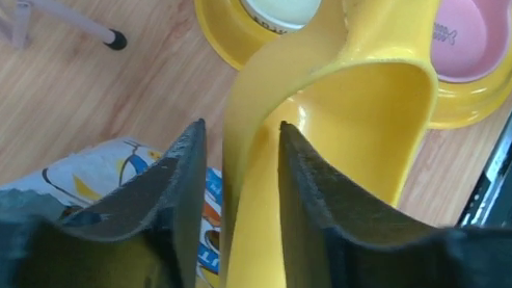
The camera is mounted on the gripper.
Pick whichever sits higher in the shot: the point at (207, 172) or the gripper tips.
The gripper tips are higher in the shot.

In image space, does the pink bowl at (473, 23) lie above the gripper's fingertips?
Yes.

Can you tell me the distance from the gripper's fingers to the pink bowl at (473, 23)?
434 mm.

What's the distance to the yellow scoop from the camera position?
I'd estimate 137 mm.

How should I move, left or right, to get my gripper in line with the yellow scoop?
From what I can see, right.

